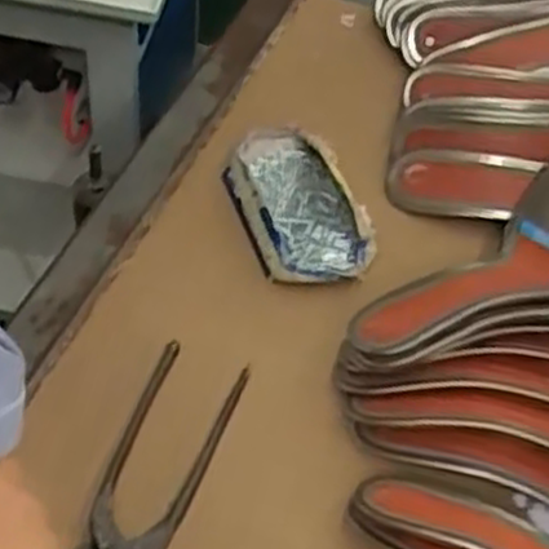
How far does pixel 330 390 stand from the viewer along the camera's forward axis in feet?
2.007

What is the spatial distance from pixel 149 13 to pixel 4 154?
460 mm

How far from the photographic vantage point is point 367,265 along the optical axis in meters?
0.652

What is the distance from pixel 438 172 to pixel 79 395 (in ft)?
0.951

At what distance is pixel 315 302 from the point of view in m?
0.650

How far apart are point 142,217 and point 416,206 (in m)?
0.192

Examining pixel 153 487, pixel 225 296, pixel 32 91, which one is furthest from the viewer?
pixel 32 91

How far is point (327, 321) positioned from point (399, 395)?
73 millimetres

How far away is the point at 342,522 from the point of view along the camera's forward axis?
1.847 feet

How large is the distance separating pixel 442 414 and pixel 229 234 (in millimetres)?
197

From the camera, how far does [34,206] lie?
1.323m

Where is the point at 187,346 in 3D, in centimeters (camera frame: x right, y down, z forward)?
(-5.6, 4.6, 63.8)

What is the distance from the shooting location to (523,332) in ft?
1.982

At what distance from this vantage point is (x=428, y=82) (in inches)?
28.35

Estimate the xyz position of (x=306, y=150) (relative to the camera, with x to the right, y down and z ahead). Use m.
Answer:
(0.023, -0.090, 0.710)

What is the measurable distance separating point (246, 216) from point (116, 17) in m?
0.384

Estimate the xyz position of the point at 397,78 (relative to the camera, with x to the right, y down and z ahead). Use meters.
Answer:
(0.097, -0.156, 0.775)

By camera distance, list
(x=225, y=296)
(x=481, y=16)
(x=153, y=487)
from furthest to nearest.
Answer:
(x=481, y=16) → (x=225, y=296) → (x=153, y=487)

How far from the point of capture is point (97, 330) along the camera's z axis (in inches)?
25.37

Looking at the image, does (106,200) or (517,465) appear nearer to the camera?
(517,465)

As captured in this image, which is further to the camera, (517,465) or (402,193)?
(402,193)

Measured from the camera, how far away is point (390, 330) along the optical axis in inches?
23.36

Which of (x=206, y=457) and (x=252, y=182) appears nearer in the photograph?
(x=206, y=457)
